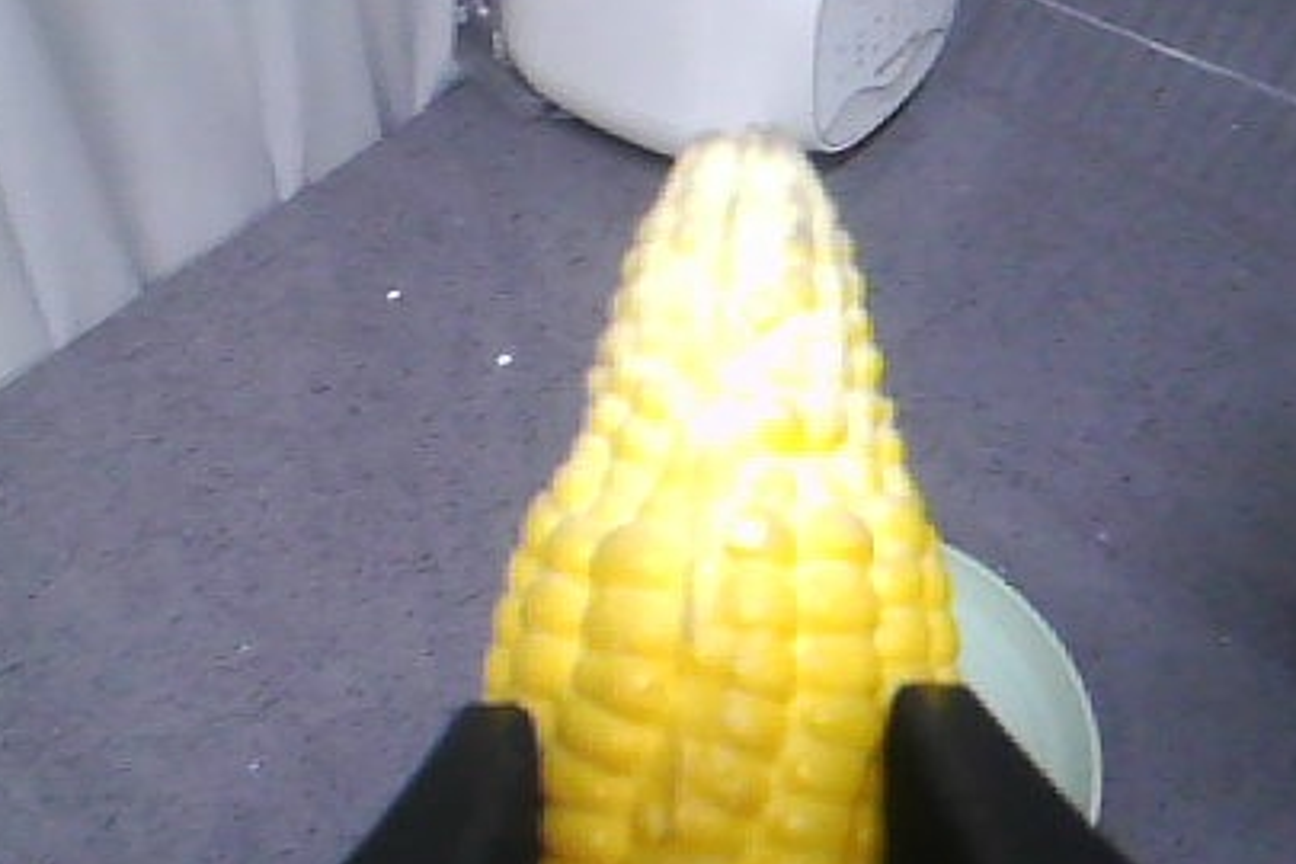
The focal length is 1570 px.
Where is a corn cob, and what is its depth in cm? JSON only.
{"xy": [728, 590], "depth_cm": 11.2}
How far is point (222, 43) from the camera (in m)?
0.72
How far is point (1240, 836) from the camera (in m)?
0.56
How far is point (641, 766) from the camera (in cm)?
10.7
